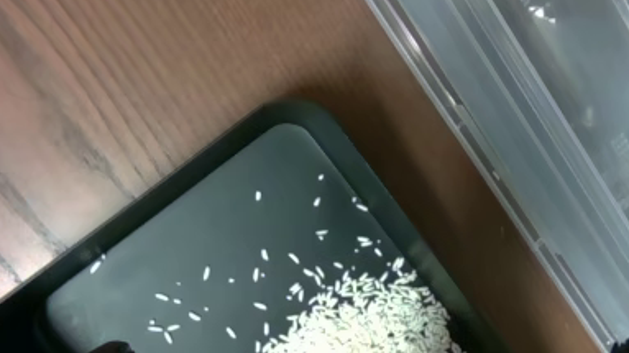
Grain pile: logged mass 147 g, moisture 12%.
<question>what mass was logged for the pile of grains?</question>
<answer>The logged mass is 147 g.</answer>
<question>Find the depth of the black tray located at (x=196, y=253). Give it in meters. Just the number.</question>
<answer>0.279</answer>
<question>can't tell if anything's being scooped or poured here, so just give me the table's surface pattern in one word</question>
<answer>Woodgrain</answer>
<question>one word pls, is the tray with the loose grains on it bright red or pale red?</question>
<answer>Black</answer>
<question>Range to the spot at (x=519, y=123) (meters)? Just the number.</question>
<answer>0.273</answer>
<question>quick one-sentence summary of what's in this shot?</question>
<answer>A black tray with a pile of white rice and some scattered grains sits on a brown wood-grain surface, with a clear plastic container at the upper right.</answer>
